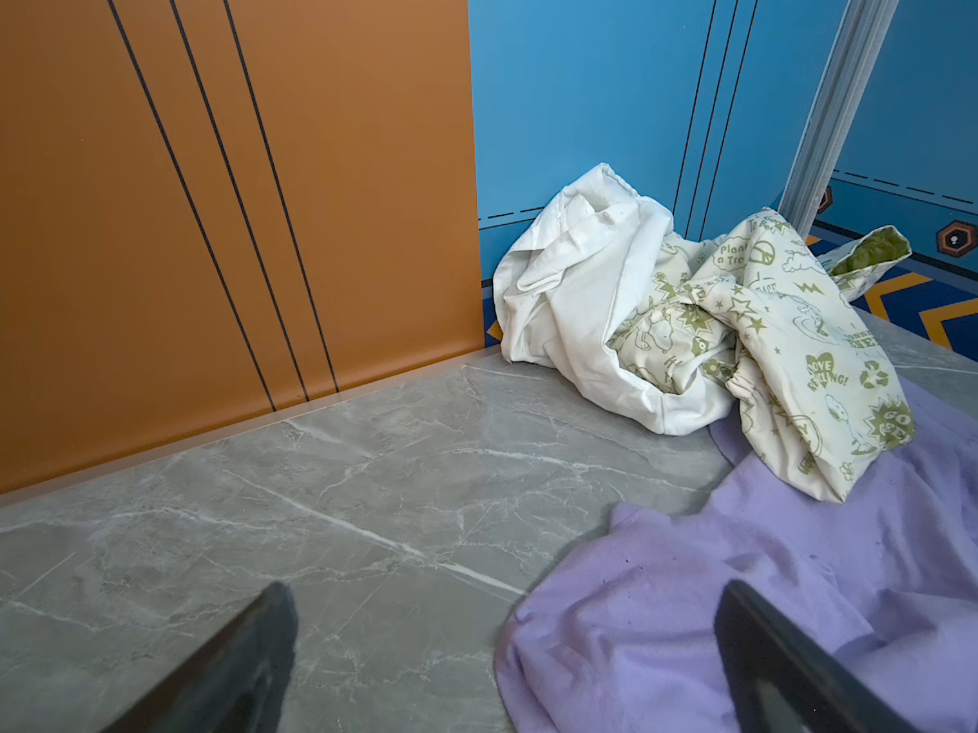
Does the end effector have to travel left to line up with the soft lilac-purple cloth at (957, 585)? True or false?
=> false
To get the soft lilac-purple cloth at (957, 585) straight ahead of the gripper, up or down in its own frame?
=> Shift down.
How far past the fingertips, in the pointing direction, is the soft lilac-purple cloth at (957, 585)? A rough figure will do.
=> 14 cm along the approach axis.
